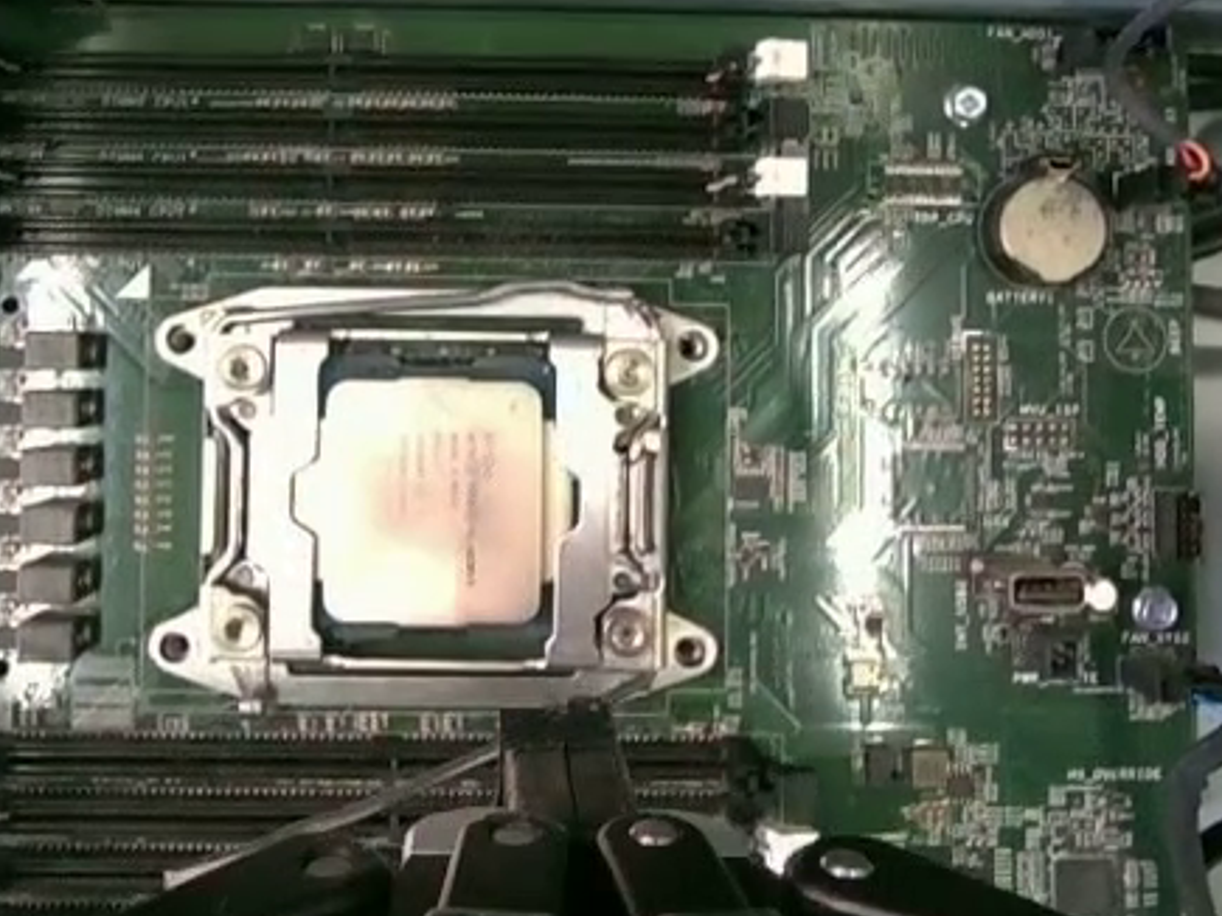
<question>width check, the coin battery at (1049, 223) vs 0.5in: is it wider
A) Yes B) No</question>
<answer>A)</answer>
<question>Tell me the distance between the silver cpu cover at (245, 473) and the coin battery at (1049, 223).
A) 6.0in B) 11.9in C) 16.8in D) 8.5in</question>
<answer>A)</answer>
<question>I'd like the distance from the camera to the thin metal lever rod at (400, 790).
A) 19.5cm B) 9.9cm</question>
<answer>A)</answer>
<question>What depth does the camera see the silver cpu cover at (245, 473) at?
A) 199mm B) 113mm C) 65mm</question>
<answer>A)</answer>
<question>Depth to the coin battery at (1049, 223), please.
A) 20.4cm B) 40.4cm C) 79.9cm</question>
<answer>A)</answer>
